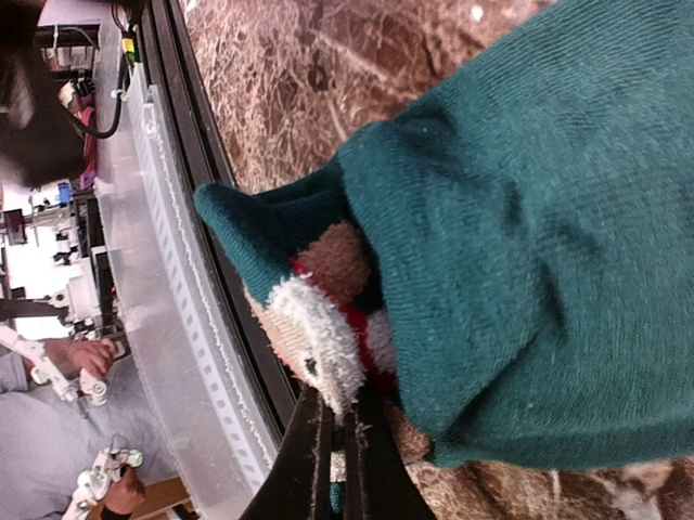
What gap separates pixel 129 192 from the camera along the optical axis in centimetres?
30.6

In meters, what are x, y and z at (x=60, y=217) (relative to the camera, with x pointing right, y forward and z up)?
(-2.292, 2.491, 0.364)

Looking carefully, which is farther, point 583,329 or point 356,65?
point 356,65

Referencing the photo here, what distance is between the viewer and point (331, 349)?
7.2cm

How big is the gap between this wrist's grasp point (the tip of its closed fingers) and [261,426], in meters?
0.108

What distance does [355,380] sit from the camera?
0.233 ft

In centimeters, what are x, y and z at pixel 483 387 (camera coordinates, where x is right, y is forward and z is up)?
(2.3, 5.2, -2.0)

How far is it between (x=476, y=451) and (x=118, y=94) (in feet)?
1.246

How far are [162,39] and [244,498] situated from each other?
32.3 cm

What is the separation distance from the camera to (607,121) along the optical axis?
3.9cm

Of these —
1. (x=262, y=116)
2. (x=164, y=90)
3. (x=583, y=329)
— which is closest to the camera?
(x=583, y=329)

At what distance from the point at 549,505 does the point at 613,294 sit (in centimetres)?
5.8

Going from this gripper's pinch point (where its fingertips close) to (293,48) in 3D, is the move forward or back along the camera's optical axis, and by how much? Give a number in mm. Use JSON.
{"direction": "forward", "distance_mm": 20}

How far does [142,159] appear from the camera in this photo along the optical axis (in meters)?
0.248

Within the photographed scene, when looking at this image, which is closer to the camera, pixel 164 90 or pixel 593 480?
pixel 593 480

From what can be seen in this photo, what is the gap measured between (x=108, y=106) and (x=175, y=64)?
0.922ft

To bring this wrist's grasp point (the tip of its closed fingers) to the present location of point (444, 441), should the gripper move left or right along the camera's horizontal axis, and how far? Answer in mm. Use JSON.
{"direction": "right", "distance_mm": 19}

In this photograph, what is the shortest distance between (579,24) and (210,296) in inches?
7.22

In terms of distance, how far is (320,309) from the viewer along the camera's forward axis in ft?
0.240

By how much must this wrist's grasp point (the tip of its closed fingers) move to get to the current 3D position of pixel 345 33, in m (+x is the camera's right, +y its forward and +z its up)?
(0.001, 0.004, 0.089)

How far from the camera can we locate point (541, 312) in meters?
0.047

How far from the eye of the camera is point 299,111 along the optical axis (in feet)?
0.341

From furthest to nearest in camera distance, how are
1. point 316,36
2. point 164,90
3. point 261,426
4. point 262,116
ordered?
point 164,90 > point 261,426 > point 262,116 > point 316,36

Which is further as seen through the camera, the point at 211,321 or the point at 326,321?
the point at 211,321

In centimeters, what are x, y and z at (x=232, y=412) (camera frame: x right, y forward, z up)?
(-5.9, 19.3, -8.5)

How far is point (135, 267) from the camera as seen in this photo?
1.140 ft
